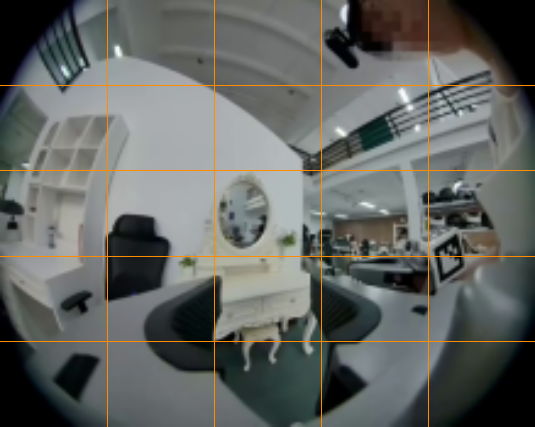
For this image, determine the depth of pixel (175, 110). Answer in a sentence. Along the camera's viewing axis, pixel (175, 110) is 89.7 centimetres out.
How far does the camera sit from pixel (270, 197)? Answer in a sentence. The depth of pixel (270, 197) is 119.2 centimetres.
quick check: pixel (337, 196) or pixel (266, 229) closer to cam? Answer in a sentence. Comparing pixel (337, 196) with pixel (266, 229), the nearer to the camera is pixel (266, 229).
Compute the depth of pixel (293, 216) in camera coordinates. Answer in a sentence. Pixel (293, 216) appears at a camera distance of 132.3 centimetres.
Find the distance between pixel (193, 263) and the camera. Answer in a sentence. Measured from the camera, pixel (193, 263) is 73.7 centimetres away.
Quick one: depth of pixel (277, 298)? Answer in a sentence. In this image, the depth of pixel (277, 298) is roughly 65.8 centimetres.
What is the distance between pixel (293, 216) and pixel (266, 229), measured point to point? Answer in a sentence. Measured in 3D, the distance from pixel (293, 216) to pixel (266, 229) is 34.4 centimetres.
